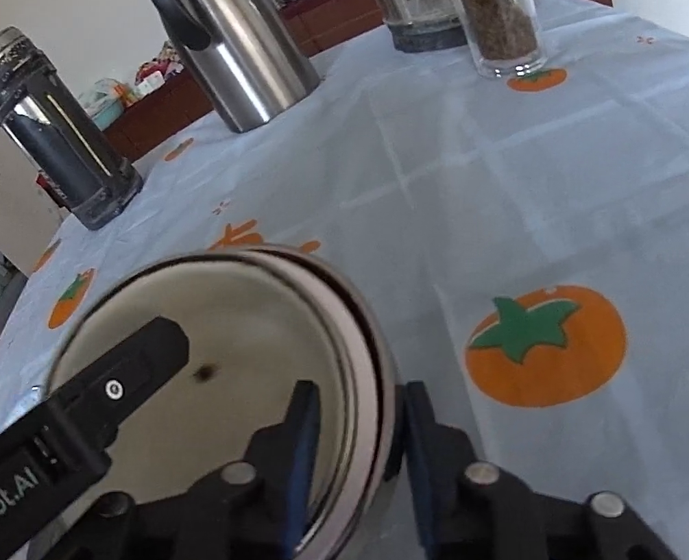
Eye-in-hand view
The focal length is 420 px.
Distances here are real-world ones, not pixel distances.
[request] What's the as-the-crow-flies distance from the spot at 363,52 to the spot at 173,215?
[reply] About 31.8 cm
[request] What's the as-the-crow-flies distance from the spot at 12,205 to the spot at 60,371?
[reply] About 389.1 cm
[request] What's the as-the-crow-flies distance from the spot at 166,131 to the spot at 407,534?
[reply] About 245.4 cm
